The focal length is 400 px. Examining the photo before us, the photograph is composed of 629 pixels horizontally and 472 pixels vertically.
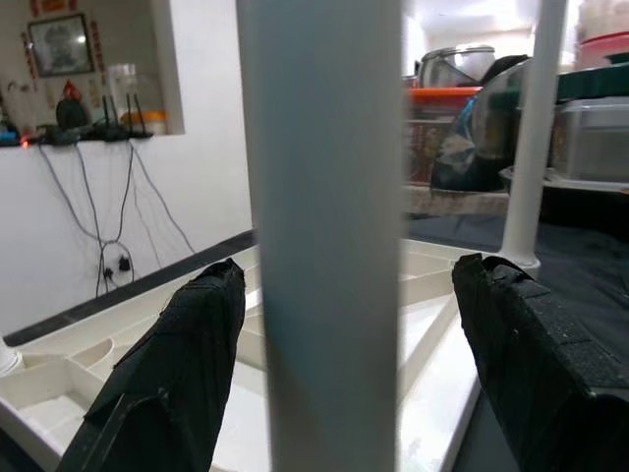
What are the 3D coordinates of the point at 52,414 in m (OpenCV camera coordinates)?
(-0.191, 0.134, 0.288)

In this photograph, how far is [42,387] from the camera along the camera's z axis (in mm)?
302

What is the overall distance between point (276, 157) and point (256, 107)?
12mm

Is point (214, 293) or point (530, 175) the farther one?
point (530, 175)

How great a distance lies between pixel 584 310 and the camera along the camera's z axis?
17.60 inches

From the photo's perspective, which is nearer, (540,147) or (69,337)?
(69,337)

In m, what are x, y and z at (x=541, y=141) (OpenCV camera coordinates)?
(0.283, -0.111, 0.496)

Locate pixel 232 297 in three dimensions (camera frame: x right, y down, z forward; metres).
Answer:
(-0.018, 0.015, 0.089)

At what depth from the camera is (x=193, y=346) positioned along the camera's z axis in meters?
0.069

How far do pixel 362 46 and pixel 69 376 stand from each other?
34.3 cm

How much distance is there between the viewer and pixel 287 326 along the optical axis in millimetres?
91

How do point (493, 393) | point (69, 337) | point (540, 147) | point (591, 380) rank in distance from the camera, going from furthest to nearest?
point (540, 147), point (69, 337), point (493, 393), point (591, 380)

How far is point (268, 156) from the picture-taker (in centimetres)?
8.7

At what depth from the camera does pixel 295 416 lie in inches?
3.75

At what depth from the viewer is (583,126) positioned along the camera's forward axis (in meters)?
0.756

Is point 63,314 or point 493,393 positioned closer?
point 493,393

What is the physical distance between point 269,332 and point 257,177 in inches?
1.44

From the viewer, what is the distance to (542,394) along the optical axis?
6.6 centimetres

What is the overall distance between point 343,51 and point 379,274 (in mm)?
47

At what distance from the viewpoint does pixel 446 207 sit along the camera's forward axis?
1016mm

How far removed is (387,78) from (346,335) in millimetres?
56

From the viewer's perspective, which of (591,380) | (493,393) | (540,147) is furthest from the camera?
(540,147)

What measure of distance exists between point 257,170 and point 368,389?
5.7 centimetres
